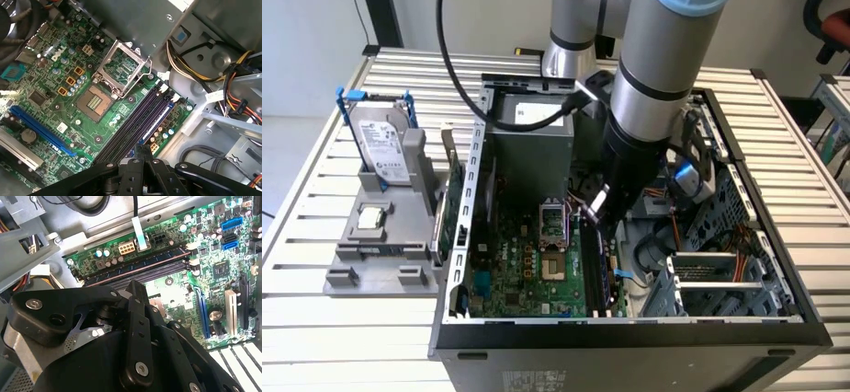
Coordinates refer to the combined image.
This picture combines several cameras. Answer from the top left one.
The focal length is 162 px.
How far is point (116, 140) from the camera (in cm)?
23.0
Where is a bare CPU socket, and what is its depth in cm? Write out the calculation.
Pixel: (96, 102)
Endpoints: (83, 94), (105, 112)
Apparent size = √((105 - 83)² + (112 - 94)²) = 28 px
Real size ≈ 4.0 cm
Distance = focal length · real size / apparent size = 162 · 4.0 / 28 = 23.1 cm
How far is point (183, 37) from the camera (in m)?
0.241
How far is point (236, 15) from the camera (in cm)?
18.8
